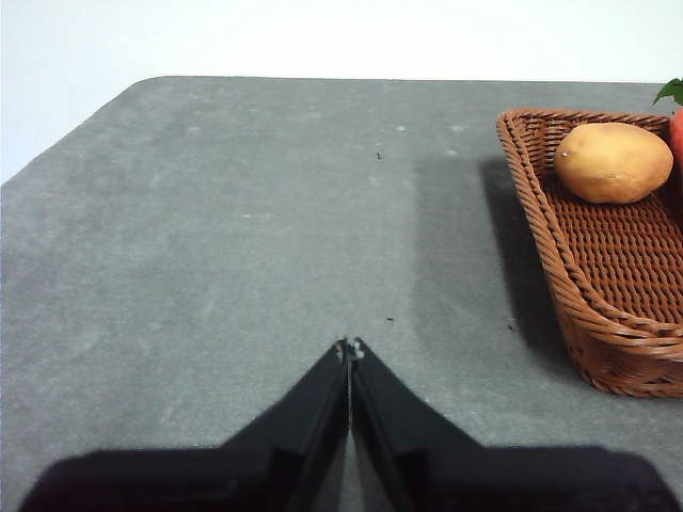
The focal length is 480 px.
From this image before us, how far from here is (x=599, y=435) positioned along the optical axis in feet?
0.764

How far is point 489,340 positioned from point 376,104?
1.384 feet

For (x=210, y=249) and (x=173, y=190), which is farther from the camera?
(x=173, y=190)

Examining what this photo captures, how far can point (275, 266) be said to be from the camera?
0.339 m

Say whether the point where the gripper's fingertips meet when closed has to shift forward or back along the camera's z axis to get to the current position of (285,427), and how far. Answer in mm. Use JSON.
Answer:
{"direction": "back", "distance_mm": 48}

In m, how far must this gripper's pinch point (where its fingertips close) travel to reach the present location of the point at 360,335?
0.154

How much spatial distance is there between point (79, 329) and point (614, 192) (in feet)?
1.234

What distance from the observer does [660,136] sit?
41.0 centimetres

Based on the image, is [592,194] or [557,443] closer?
[557,443]

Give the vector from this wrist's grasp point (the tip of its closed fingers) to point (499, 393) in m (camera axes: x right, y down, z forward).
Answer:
(0.078, 0.044, 0.120)

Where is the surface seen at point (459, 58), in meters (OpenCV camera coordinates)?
(0.157, -0.285, 0.697)

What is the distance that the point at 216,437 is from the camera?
9.01 inches

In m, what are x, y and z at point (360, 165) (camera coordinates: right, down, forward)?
(0.010, -0.089, 0.472)

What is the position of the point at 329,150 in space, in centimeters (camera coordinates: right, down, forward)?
(-2.1, -11.0, 50.0)

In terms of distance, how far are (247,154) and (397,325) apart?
0.279 metres

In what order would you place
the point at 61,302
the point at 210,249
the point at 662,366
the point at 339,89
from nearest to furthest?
the point at 662,366 < the point at 61,302 < the point at 210,249 < the point at 339,89

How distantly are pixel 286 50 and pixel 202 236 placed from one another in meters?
0.427

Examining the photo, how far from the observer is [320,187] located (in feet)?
1.429

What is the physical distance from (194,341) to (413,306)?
0.133m

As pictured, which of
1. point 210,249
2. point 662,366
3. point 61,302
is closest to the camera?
point 662,366

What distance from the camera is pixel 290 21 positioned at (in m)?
0.670

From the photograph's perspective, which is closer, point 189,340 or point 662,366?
point 662,366

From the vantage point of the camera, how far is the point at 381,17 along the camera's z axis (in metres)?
0.665

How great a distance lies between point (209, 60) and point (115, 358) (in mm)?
555

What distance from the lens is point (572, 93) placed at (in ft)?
2.197

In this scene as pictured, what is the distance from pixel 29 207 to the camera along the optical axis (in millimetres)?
399

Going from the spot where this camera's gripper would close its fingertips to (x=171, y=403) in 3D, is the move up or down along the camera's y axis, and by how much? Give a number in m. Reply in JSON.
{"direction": "down", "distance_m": 0.047}
